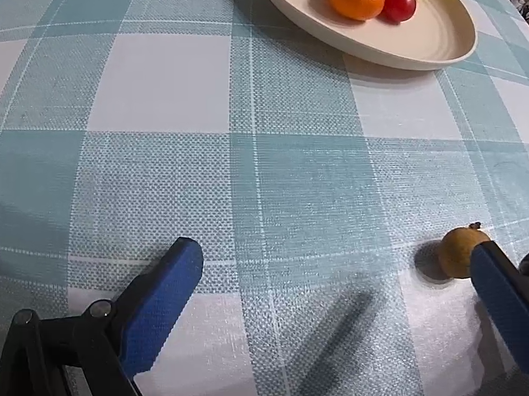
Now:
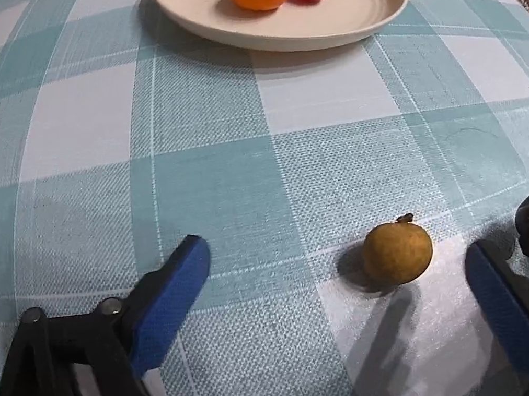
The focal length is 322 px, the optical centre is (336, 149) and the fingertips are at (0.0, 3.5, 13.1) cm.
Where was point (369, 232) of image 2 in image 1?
[447, 233]
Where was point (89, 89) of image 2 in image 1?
[178, 51]
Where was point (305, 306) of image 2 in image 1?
[388, 289]
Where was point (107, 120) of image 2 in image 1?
[200, 88]
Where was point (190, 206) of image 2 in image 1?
[291, 188]
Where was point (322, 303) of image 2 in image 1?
[401, 289]
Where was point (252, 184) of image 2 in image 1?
[349, 178]
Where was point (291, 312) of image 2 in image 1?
[377, 294]
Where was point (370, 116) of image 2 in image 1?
[441, 137]
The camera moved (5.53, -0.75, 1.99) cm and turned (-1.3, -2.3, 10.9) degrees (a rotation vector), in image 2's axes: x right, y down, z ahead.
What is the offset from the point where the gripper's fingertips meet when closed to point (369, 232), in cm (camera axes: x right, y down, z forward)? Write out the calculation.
In image 1: (447, 233)
Lens distortion: too large to triangulate
Depth ≈ 12.9 cm
Right of the camera ≈ 1.3 cm
Down from the camera ≈ 3.5 cm
Offset = (right, down, depth) − fingertips = (1.3, 3.5, 12.9) − (0.0, 3.5, 13.1) = (1.3, 0.0, -0.2) cm
If I closed now, would that point be between the fingertips? yes
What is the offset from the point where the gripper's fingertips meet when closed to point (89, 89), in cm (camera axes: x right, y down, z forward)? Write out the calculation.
In image 1: (178, 51)
Lens distortion: too large to triangulate
Depth ≈ 15.3 cm
Right of the camera ≈ -15.3 cm
Down from the camera ≈ -3.7 cm
Offset = (right, down, depth) − fingertips = (-15.3, -3.7, 15.3) − (0.0, 3.5, 13.1) = (-15.3, -7.2, 2.2) cm
If I closed now, would that point be between the fingertips? no
